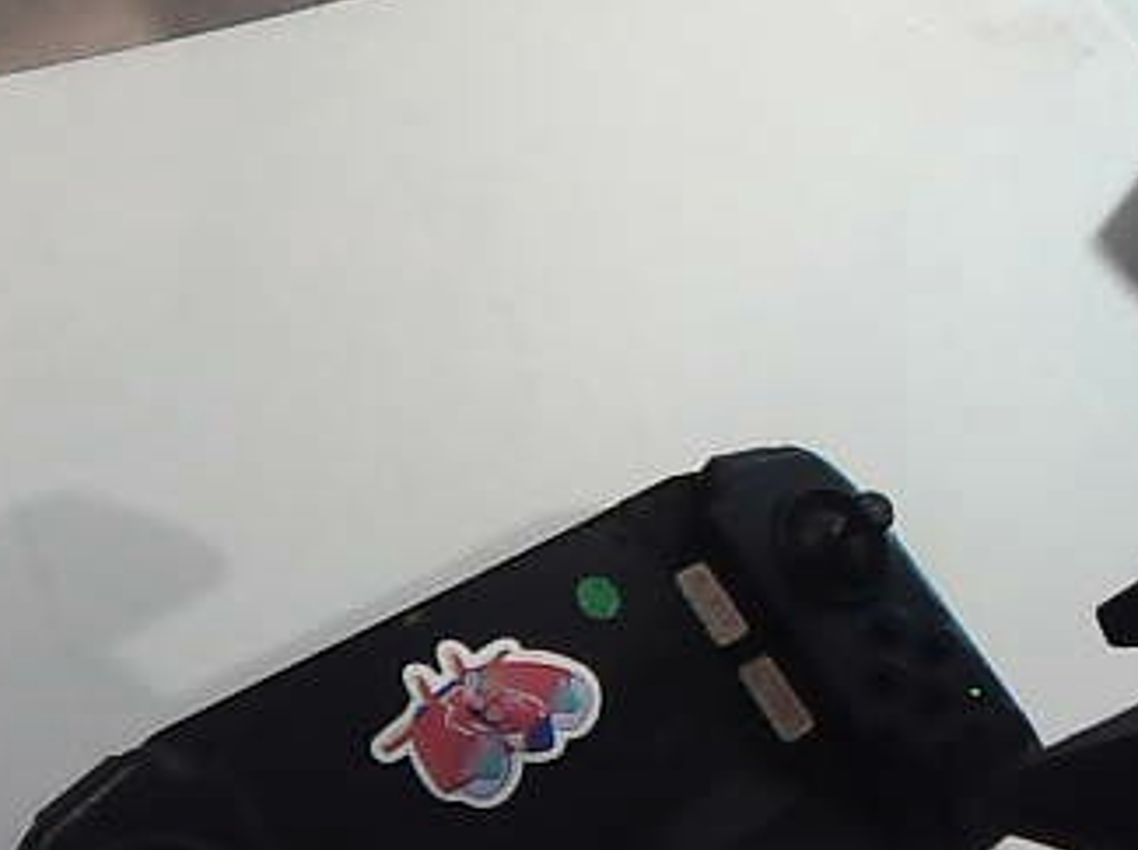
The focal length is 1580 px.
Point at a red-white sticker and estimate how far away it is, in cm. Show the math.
Location: (491, 718)
Opposite edges: (402, 682), (562, 753)
Apparent size = sqrt((562 - 402)^2 + (753 - 682)^2) = 175 px
True size ≈ 3.7 cm
Depth = focal length * true size / apparent size = 1580 * 3.7 / 175 = 33.4 cm
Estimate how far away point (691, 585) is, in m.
0.37
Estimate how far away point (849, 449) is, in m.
0.45
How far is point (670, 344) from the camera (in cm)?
43.8
